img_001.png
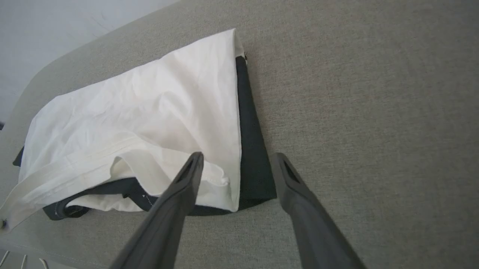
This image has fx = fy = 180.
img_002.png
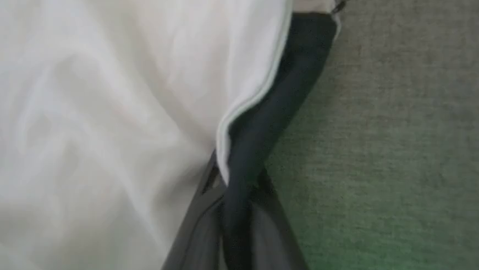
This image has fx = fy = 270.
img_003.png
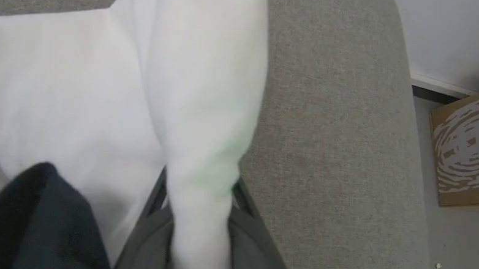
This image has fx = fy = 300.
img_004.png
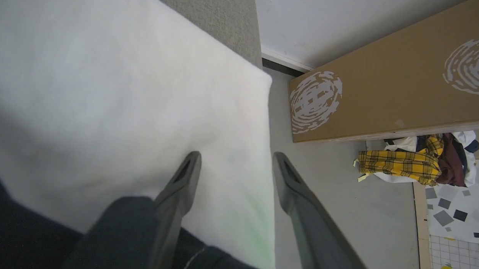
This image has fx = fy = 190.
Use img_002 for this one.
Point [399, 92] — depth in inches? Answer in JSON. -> {"result_in": 3.4}
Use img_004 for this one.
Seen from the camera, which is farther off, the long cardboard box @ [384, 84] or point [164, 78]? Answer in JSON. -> {"result": "long cardboard box @ [384, 84]"}
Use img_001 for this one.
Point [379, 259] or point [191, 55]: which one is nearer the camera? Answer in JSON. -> {"result": "point [379, 259]"}
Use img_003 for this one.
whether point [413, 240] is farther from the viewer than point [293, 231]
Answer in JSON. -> {"result": true}
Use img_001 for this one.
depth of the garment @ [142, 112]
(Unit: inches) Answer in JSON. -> {"result_in": 8.5}
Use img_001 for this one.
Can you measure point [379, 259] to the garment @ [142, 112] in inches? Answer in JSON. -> {"result_in": 10.2}
